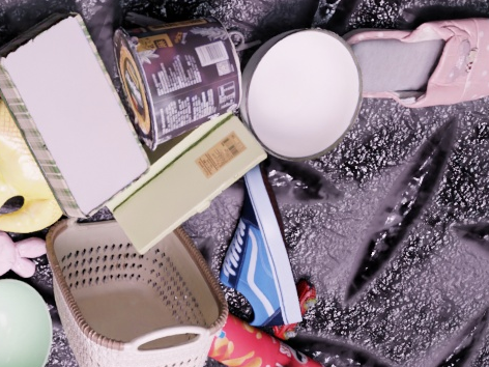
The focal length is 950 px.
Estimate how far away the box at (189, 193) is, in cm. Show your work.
Edge pixels: (126, 235), (252, 133)
True size ≈ 19.0 cm
Apparent size = √((252 − 126)² + (235 − 133)²) = 162 px
Distance = focal length × true size / apparent size = 950 × 19.0 / 162 = 111.4 cm
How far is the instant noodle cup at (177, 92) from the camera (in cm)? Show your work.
Edge pixels: (154, 25), (154, 150)
True size ≈ 13.8 cm
Apparent size = 150 − 25 = 125 px
Distance = focal length × true size / apparent size = 950 × 13.8 / 125 = 104.9 cm
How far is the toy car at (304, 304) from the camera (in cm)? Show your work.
Edge pixels: (311, 281), (278, 339)
True size ≈ 9.5 cm
Apparent size = √((311 − 278)² + (339 − 281)²) = 67 px
Distance = focal length × true size / apparent size = 950 × 9.5 / 67 = 134.7 cm
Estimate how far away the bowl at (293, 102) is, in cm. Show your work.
Edge pixels: (300, 29), (300, 159)
True size ≈ 15.5 cm
Apparent size = 159 − 29 = 130 px
Distance = focal length × true size / apparent size = 950 × 15.5 / 130 = 113.3 cm
